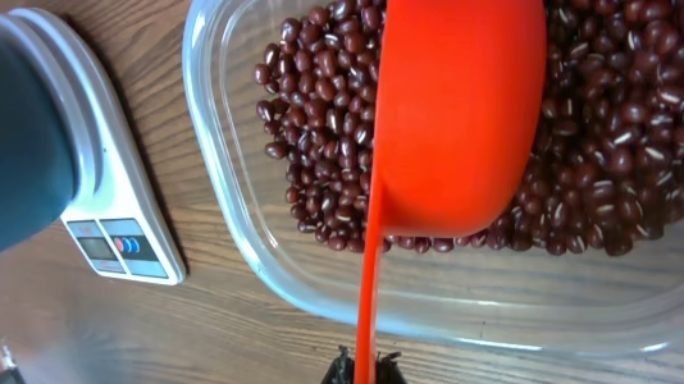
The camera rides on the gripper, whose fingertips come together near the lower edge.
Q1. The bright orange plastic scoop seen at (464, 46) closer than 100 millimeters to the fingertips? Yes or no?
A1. Yes

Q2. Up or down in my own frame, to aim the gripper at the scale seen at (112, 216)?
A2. Down

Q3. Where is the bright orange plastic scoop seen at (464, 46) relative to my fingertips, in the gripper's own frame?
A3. 19 millimeters to the right, 70 millimeters up, 25 millimeters forward

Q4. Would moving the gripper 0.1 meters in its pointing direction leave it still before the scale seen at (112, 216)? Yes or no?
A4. Yes

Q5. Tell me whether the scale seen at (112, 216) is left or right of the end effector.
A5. Left

